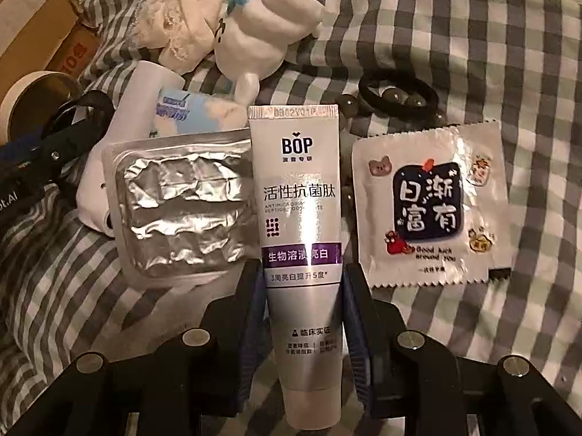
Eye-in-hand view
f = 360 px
- the white toothpaste tube at (x=295, y=140) span across (inches): 1.0
- farther of the white toothpaste tube at (x=295, y=140) and the silver blister pack at (x=180, y=194): silver blister pack
